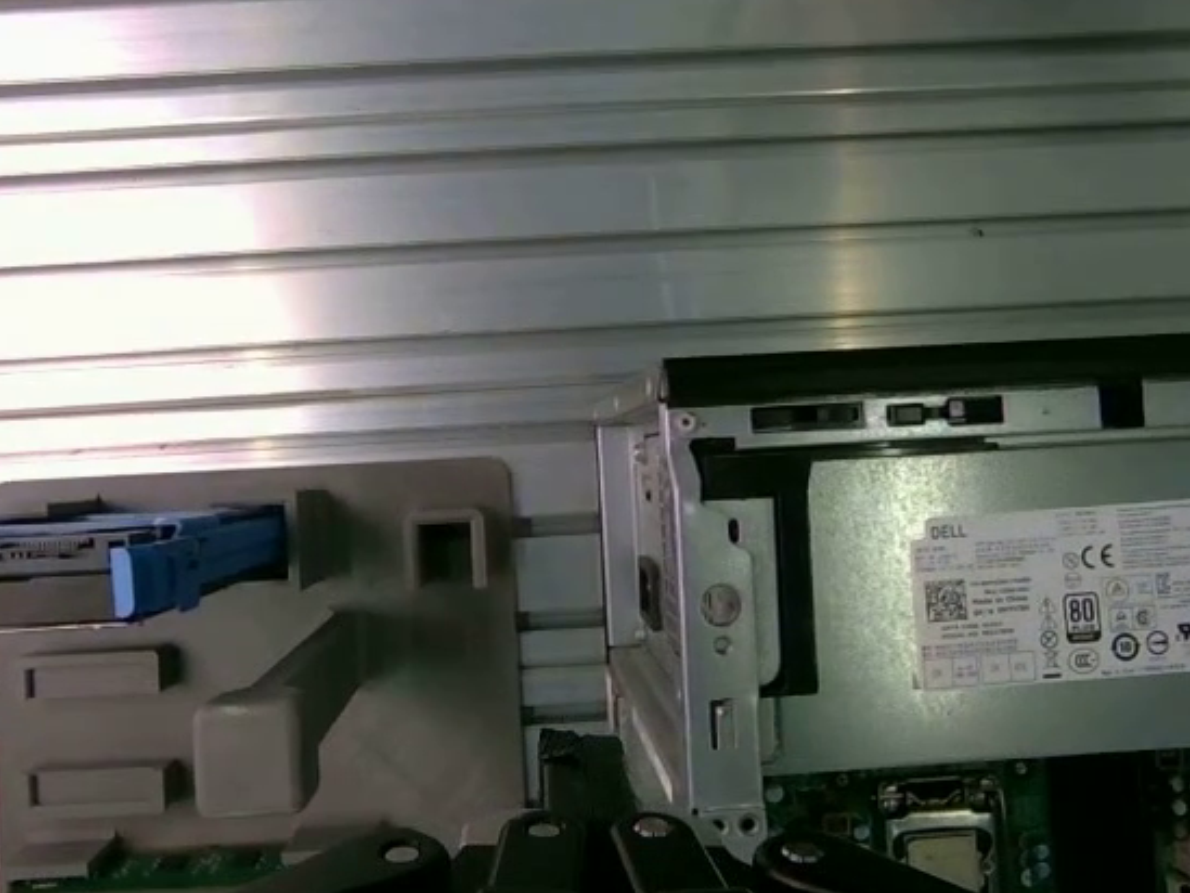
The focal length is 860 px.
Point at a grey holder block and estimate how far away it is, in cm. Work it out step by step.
Location: (89, 790)
Endpoints: (29, 794), (178, 787)
Apparent size = √((178 − 29)² + (794 − 787)²) = 149 px
True size ≈ 6.0 cm
Distance = focal length × true size / apparent size = 860 × 6.0 / 149 = 34.6 cm
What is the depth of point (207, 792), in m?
0.217
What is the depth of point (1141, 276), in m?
0.376
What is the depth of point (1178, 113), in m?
0.379
